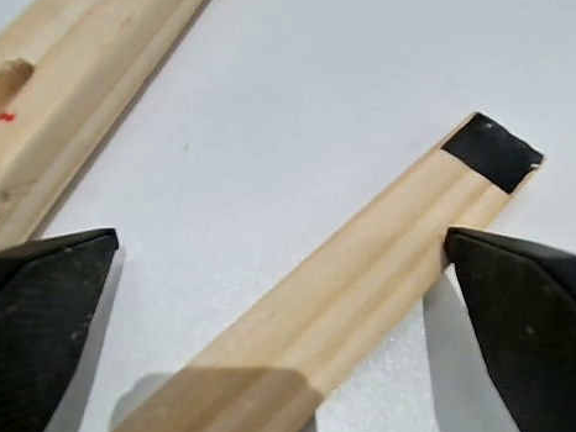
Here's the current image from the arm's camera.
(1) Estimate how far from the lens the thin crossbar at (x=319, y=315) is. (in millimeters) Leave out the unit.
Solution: 90
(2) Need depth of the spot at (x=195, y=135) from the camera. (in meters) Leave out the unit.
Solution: 0.124
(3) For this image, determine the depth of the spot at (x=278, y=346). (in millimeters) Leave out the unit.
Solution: 87
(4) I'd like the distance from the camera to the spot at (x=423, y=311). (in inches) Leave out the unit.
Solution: 4.1
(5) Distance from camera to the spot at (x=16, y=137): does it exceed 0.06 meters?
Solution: Yes.
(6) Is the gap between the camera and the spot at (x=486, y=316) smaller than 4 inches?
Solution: Yes.
